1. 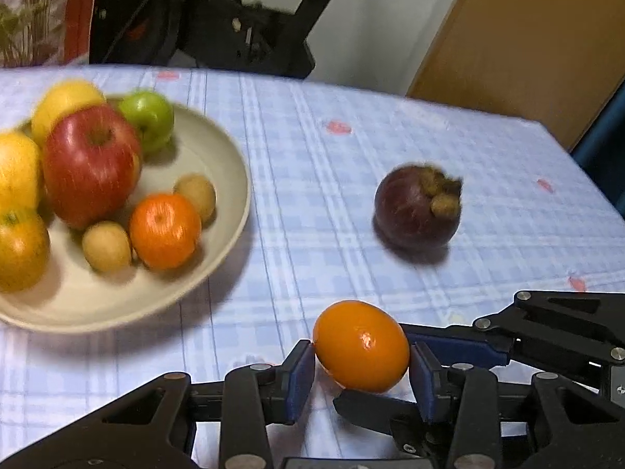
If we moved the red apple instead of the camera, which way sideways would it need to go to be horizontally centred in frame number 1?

right

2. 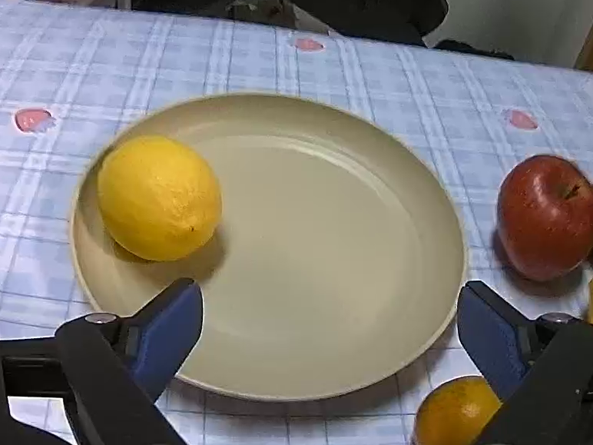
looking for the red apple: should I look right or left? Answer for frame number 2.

right

